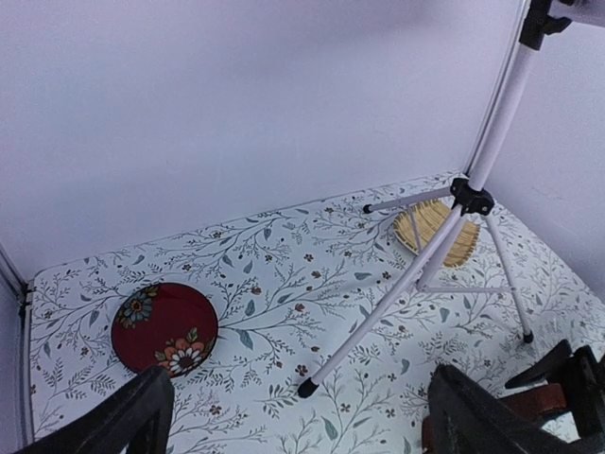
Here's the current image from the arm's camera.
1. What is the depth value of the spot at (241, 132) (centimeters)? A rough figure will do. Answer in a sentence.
From the viewpoint of this photo, the spot at (241, 132) is 51 cm away.
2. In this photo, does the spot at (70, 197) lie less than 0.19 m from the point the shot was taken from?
no
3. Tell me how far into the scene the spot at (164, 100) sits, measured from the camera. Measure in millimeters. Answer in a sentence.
From the viewpoint of this photo, the spot at (164, 100) is 413 mm away.
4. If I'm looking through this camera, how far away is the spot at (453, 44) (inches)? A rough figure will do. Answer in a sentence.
From the lens, the spot at (453, 44) is about 23 in away.
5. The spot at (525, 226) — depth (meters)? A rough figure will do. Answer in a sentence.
The camera sees the spot at (525, 226) at a depth of 0.72 m.
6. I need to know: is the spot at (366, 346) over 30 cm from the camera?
yes
